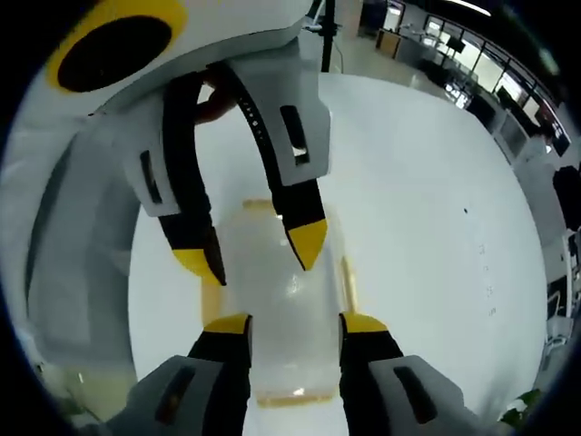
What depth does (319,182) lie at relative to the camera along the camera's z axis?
0.888ft

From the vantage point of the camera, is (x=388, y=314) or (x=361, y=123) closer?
(x=388, y=314)

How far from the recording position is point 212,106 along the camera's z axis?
0.256 ft

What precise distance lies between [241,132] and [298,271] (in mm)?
263

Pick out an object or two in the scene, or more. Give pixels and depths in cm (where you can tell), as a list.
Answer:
- grey chair (73, 254)
- yellow latch (348, 282): 21.4 cm

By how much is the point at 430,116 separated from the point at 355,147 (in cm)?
36.3

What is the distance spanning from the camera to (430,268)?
8.64 inches

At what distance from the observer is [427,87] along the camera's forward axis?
2123mm

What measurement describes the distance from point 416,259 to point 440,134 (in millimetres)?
384

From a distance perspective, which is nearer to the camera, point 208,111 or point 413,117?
point 208,111

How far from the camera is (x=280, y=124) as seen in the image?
6.4cm

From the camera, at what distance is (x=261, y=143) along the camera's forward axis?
0.074 m

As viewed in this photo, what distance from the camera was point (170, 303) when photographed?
0.194 metres

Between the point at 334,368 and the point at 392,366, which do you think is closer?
the point at 392,366

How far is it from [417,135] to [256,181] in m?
0.371

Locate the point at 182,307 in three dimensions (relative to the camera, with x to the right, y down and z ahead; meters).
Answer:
(-0.139, 0.106, 0.194)

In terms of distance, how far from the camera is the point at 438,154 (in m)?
0.321

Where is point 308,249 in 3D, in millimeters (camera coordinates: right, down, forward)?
(8, 15, 106)
